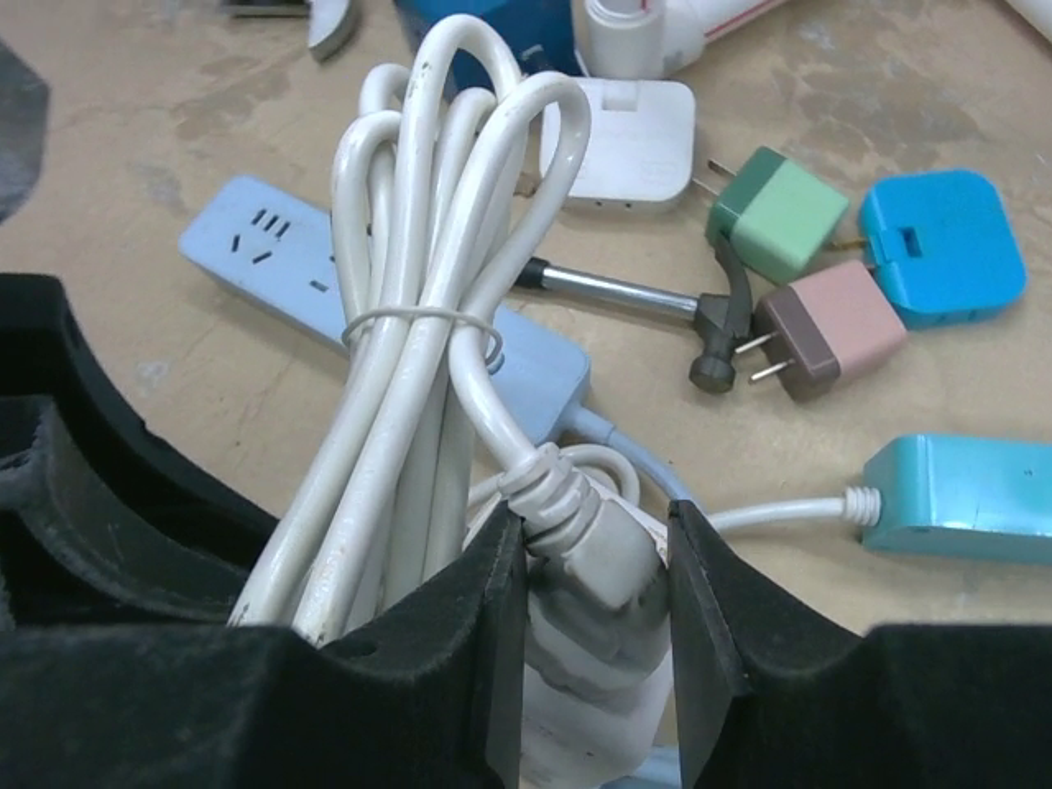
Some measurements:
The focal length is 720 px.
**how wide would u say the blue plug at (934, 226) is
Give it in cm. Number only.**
5.8

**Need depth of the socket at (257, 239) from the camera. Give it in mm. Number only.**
283

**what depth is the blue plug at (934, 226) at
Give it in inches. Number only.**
11.5

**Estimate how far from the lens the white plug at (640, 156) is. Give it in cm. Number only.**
29.9

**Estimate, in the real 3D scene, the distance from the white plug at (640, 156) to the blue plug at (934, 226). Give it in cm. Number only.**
12.5

